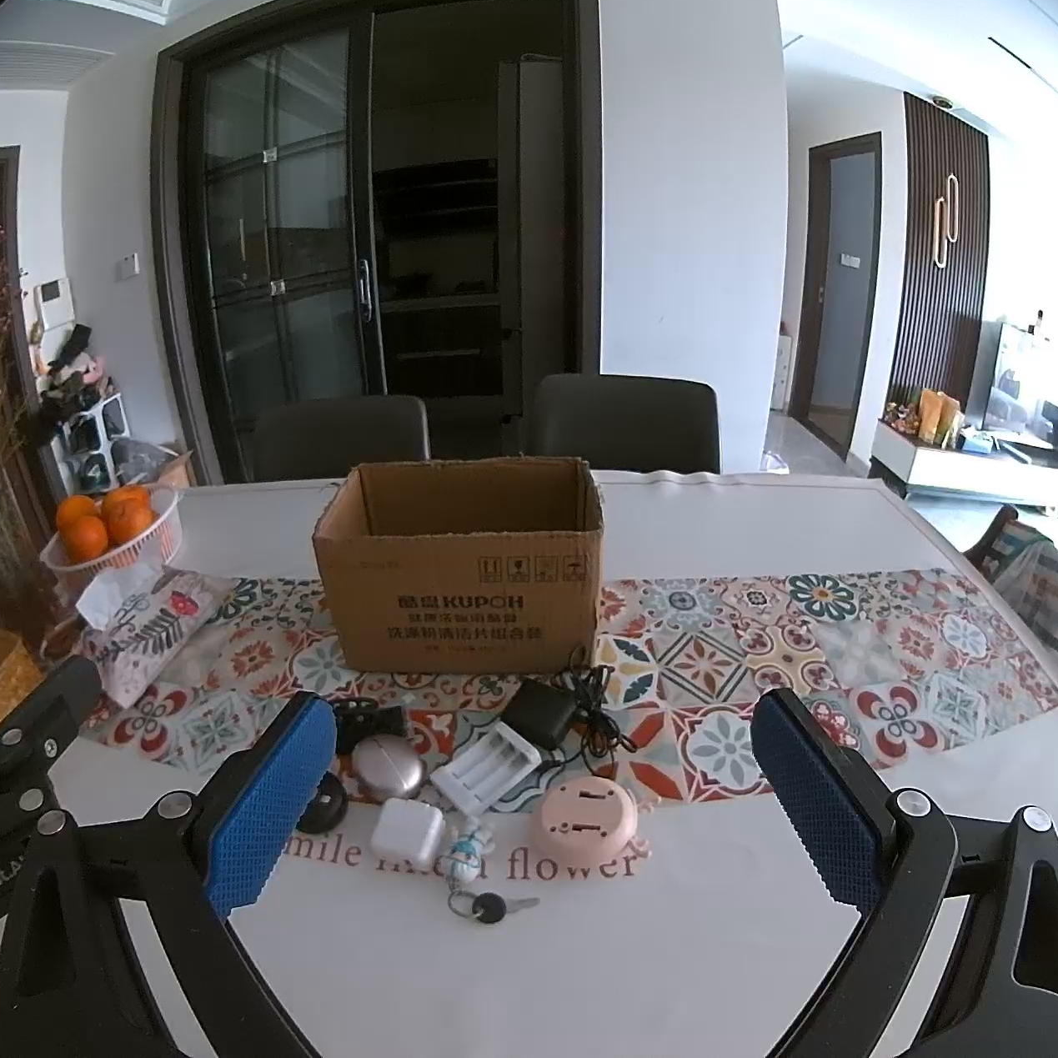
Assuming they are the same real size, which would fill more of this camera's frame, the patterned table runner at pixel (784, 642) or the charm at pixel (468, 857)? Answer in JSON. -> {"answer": "the charm"}
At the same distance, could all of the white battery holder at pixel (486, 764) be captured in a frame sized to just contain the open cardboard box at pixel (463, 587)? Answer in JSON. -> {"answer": "yes"}
